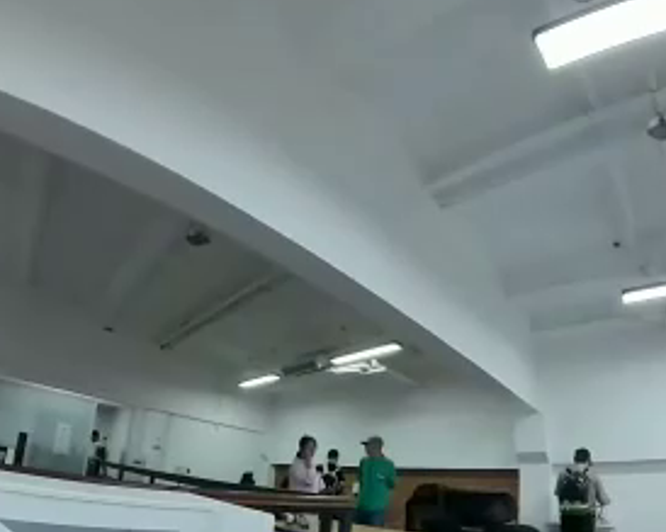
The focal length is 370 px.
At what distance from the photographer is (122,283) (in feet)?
15.403

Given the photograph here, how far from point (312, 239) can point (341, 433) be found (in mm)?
4420

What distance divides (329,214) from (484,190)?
156.9cm

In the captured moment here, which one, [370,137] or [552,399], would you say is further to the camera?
[552,399]

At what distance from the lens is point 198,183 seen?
154.1 cm

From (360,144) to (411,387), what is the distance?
3925mm

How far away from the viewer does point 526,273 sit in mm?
4073

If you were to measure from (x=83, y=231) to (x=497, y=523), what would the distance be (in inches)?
182.43

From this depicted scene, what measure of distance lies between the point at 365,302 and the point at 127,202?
2.700 m

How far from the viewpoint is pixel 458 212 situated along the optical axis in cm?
353.8

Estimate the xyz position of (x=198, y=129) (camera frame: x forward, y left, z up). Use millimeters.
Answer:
(1660, 585, 632)

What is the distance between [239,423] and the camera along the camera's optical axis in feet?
18.490

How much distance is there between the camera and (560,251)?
3.707 m

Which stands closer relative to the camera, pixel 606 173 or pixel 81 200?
pixel 606 173

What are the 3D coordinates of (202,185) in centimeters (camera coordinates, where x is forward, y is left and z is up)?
(155.5, 53.2, 35.2)

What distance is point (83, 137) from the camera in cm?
128.6

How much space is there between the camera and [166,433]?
16.982 feet

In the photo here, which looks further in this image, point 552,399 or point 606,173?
point 552,399

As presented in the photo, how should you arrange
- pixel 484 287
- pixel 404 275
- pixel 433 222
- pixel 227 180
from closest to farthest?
pixel 227 180 < pixel 404 275 < pixel 433 222 < pixel 484 287

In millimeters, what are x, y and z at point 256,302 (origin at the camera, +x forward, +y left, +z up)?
(4872, 1015, -458)

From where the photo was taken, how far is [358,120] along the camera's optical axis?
273.6 cm

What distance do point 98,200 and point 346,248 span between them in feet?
9.241

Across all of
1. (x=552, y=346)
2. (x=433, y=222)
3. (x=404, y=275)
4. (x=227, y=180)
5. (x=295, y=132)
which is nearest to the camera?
(x=227, y=180)
